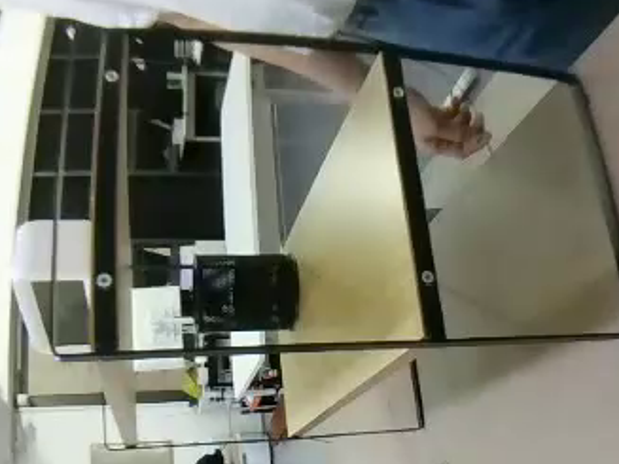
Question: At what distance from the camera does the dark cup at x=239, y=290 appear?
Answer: ~67.9 centimetres

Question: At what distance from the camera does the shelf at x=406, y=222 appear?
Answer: ~40.7 centimetres

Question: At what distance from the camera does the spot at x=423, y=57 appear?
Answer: ~47.1 centimetres

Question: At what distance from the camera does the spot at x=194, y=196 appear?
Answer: ~657.5 centimetres

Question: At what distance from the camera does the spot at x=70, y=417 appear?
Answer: ~619.3 centimetres

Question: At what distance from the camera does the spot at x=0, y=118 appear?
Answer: ~663.6 centimetres

